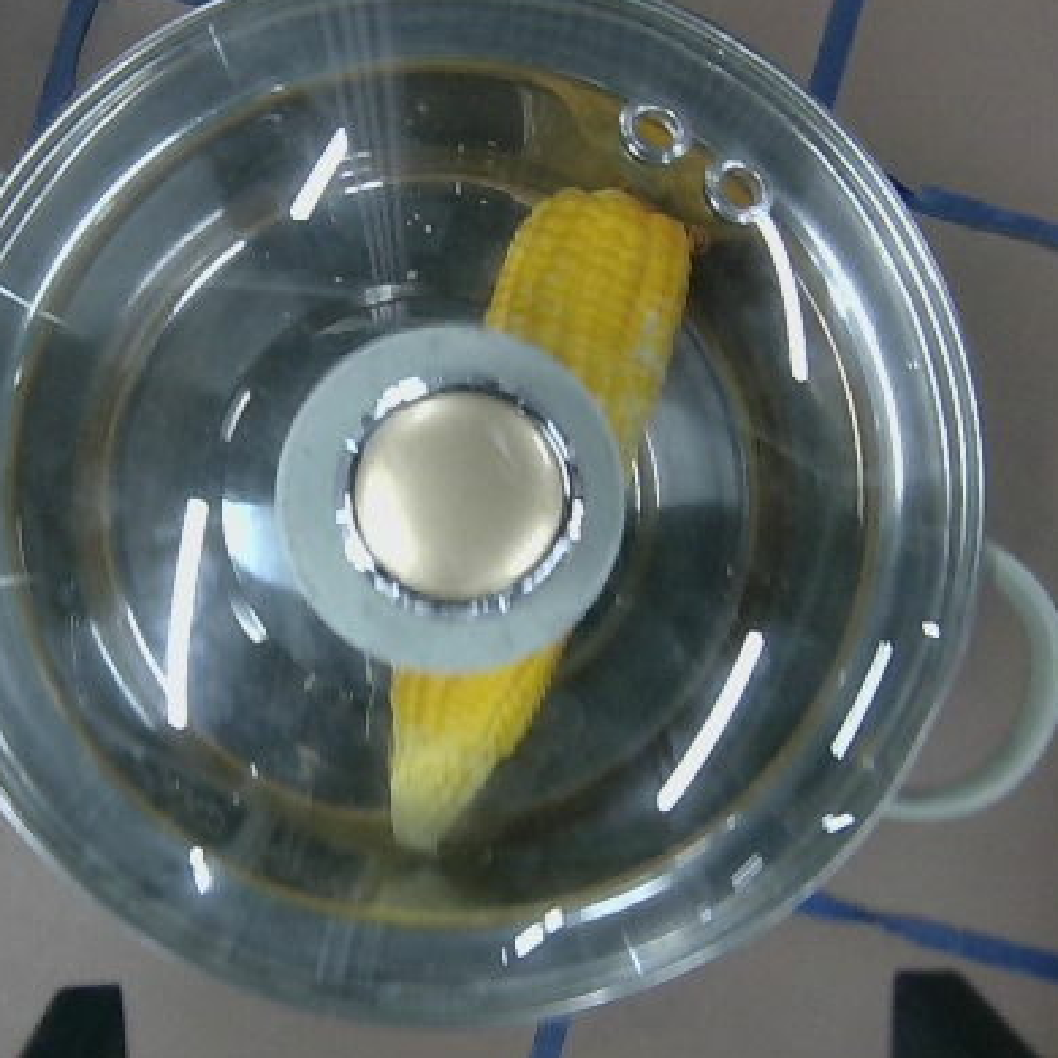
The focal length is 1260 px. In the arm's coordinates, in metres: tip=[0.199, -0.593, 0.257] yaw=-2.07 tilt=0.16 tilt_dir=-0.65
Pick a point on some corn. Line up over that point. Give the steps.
Corn: at (598, 267)
Where the gripper would land: (438, 799)
Gap right in the picture ≈ 0.042 m
Gap up in the picture ≈ 0.138 m
Picture right, in the arm's axes = (cos(yaw), sin(yaw)) = (cos(-2.07), sin(-2.07)) = (-0.479, -0.878)
Picture up, in the arm's axes = (-sin(yaw), cos(yaw)) = (0.878, -0.479)
Move = gap right * picture right + gap up * picture up = 0.042 * (-0.479, -0.878) + 0.138 * (0.878, -0.479) = (0.101, -0.103) m
Goal = tip + move = (0.199, -0.593) + (0.101, -0.103) = (0.300, -0.696) m
Length of the move = sqrt(0.101^2 + (-0.103)^2) = 0.144 m
Lined up before moving (within 0.02 m)? 0.144 >= 0.02, so no
